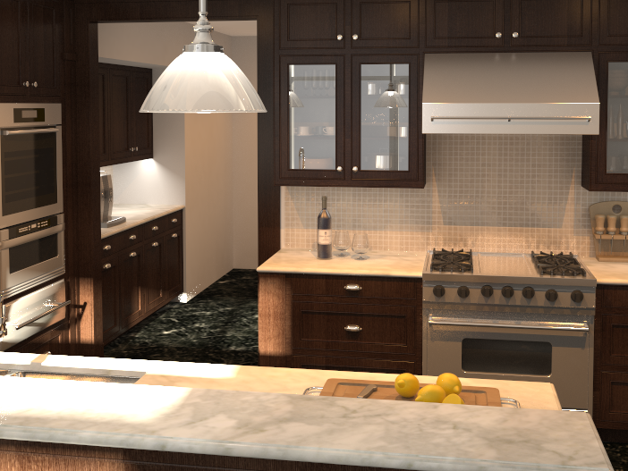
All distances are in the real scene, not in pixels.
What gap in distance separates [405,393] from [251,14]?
3.18 metres

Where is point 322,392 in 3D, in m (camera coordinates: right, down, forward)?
(0.03, 0.49, 2.53)

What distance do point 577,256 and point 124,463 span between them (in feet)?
11.7

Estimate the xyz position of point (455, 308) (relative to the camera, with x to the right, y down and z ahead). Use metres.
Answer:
(0.77, 0.39, 4.35)

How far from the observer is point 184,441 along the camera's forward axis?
180 centimetres

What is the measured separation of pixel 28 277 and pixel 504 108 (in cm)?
292

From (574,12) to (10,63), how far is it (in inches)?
127

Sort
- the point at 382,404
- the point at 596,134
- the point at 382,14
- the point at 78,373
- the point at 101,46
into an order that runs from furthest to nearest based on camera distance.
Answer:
the point at 101,46, the point at 382,14, the point at 596,134, the point at 78,373, the point at 382,404

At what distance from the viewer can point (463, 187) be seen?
487 centimetres

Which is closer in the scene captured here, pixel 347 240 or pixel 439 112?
pixel 439 112

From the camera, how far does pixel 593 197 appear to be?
474 centimetres

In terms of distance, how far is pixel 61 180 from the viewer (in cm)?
510

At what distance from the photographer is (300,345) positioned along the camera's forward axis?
459cm

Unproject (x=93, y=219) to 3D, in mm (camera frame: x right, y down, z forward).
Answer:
(-1488, -112, 5379)

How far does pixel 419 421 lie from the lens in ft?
6.19

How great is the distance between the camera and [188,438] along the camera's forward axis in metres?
1.80

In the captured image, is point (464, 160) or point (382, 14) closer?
point (382, 14)

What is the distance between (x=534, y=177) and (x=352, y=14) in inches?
58.3

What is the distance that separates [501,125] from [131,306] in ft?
11.2

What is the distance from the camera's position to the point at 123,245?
19.9ft

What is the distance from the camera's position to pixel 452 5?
4.43m

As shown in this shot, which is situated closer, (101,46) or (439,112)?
(439,112)

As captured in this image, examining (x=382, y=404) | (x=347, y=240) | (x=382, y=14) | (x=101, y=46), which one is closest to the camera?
(x=382, y=404)
